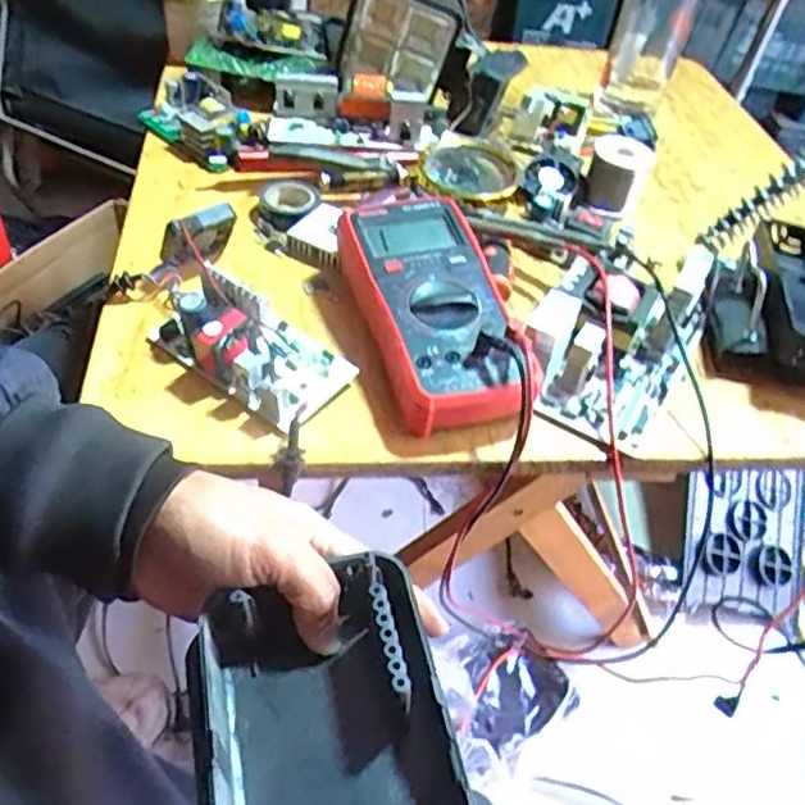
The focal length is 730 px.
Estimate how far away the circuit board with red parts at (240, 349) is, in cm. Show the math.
Edge pixels: (171, 290), (333, 400)
Physical size ~ 12.4 cm
Apparent size = sqrt((333 - 171)**2 + (400 - 290)**2) = 196 px
Depth = focal length * physical size / apparent size = 730 * 12.4 / 196 = 46.2 cm
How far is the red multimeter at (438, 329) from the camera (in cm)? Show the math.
Edge pixels: (385, 199), (475, 425)
Physical size ~ 16.2 cm
Apparent size = sqrt((475 - 385)**2 + (425 - 199)**2) = 243 px
Depth = focal length * physical size / apparent size = 730 * 16.2 / 243 = 48.7 cm
